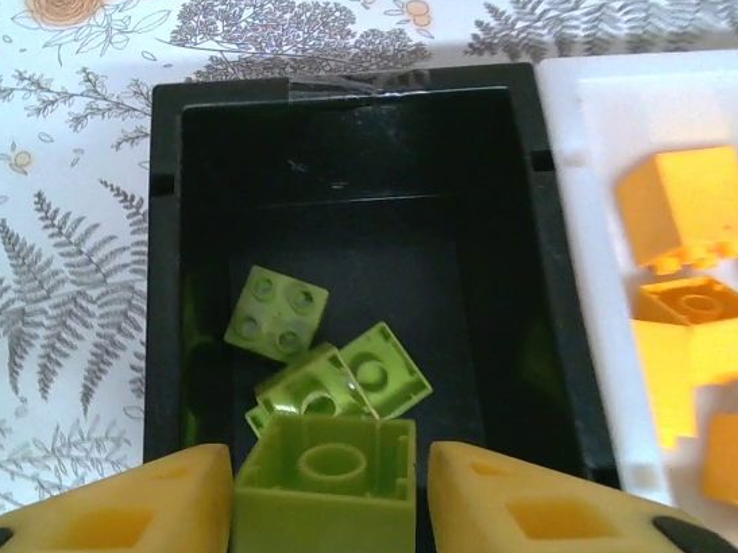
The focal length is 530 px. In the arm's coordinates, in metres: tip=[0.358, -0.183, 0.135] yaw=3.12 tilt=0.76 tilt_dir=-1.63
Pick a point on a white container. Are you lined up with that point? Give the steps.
White container: pixel (617, 111)
Going straight down, the gripper lands at: (329, 466)
Gap right in the image ~ 0.101 m
Gap up in the image ~ 0.109 m
Image right, in the arm's axes = (cos(yaw), sin(yaw)) = (cos(3.12), sin(3.12)) = (-1.000, 0.022)
Image up, in the arm's axes = (-sin(yaw), cos(yaw)) = (-0.022, -1.000)
Move = gap right * image right + gap up * image up = 0.101 * (-1.000, 0.022) + 0.109 * (-0.022, -1.000) = (-0.103, -0.107) m
New position = tip + move = (0.358, -0.183) + (-0.103, -0.107) = (0.255, -0.290) m
Distance to move = sqrt((-0.103)**2 + (-0.107)**2) = 0.149 m
Lined up (within 0.02 m)? 0.149 >= 0.02, so no
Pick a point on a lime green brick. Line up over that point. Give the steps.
Lime green brick: pixel (281, 308)
Going straight down, the gripper lands at: (329, 466)
Gap right in the image ~ -0.014 m
Gap up in the image ~ 0.053 m
Image right, in the arm's axes = (cos(yaw), sin(yaw)) = (cos(3.12), sin(3.12)) = (-1.000, 0.022)
Image up, in the arm's axes = (-sin(yaw), cos(yaw)) = (-0.022, -1.000)
Move = gap right * image right + gap up * image up = -0.014 * (-1.000, 0.022) + 0.053 * (-0.022, -1.000) = (0.013, -0.053) m
New position = tip + move = (0.358, -0.183) + (0.013, -0.053) = (0.371, -0.236) m
Distance to move = sqrt(0.013**2 + (-0.053)**2) = 0.055 m
Lined up before moving (within 0.02 m)? 0.055 >= 0.02, so no
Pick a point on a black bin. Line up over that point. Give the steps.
Black bin: pixel (398, 192)
Going straight down, the gripper lands at: (329, 466)
Gap right in the image ~ 0.036 m
Gap up in the image ~ 0.108 m
Image right, in the arm's axes = (cos(yaw), sin(yaw)) = (cos(3.12), sin(3.12)) = (-1.000, 0.022)
Image up, in the arm's axes = (-sin(yaw), cos(yaw)) = (-0.022, -1.000)
Move = gap right * image right + gap up * image up = 0.036 * (-1.000, 0.022) + 0.108 * (-0.022, -1.000) = (-0.038, -0.107) m
New position = tip + move = (0.358, -0.183) + (-0.038, -0.107) = (0.320, -0.290) m
Distance to move = sqrt((-0.038)**2 + (-0.107)**2) = 0.114 m
Lined up before moving (within 0.02 m)? 0.114 >= 0.02, so no
